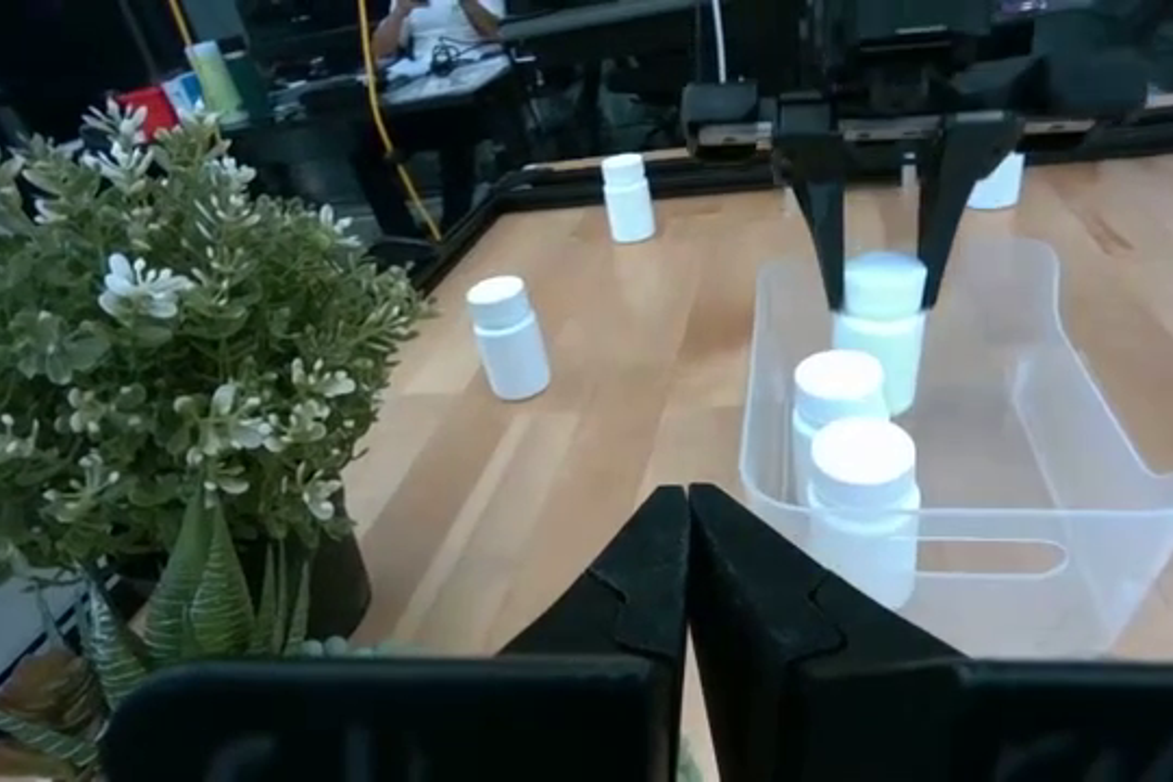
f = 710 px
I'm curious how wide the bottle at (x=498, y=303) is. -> 3.8 centimeters.
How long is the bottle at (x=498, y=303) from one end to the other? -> 7.7 centimeters.
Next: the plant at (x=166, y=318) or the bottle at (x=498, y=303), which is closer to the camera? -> The plant.
